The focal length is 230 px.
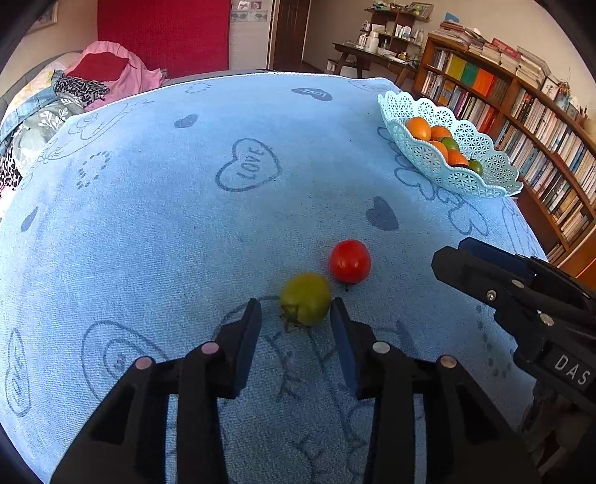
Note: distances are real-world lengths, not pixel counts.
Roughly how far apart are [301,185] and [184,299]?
0.128 metres

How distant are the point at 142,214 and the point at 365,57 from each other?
223.3cm

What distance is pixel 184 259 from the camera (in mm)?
137

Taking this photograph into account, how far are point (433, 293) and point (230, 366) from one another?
149 millimetres

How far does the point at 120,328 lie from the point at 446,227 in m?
0.273

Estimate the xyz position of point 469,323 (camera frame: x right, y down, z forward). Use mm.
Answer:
(139, 62, 136)

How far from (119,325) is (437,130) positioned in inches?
15.93

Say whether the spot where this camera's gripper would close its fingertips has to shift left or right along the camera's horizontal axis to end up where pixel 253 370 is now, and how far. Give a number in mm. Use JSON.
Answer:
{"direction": "left", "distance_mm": 22}

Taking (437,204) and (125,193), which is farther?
(437,204)

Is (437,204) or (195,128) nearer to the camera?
(437,204)

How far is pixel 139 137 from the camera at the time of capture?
20.6 centimetres

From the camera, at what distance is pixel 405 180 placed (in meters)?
0.215

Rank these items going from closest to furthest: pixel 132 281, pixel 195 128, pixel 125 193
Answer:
pixel 132 281
pixel 125 193
pixel 195 128

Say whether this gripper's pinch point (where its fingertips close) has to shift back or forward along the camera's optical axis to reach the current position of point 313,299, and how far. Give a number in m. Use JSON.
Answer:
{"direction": "back", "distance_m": 0.019}

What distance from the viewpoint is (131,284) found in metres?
0.120

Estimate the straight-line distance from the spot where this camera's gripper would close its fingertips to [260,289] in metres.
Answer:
0.023

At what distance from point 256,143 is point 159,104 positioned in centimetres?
21.7

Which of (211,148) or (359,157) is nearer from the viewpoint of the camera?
(211,148)

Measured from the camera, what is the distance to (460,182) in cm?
16.9

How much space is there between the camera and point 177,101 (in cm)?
27.1

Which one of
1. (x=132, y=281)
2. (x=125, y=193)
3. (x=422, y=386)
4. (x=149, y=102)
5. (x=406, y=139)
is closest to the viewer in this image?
(x=422, y=386)

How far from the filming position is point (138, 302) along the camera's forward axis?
115 mm

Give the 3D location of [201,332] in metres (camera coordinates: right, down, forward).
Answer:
(-0.053, 0.048, 0.115)

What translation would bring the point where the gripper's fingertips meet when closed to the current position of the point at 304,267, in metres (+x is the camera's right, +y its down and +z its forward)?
(0.006, -0.021, 0.016)

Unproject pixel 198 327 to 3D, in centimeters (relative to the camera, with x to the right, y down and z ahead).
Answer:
(-5.5, 4.6, 11.6)

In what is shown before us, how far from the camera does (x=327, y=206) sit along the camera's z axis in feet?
0.588

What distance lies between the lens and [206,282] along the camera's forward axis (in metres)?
0.132
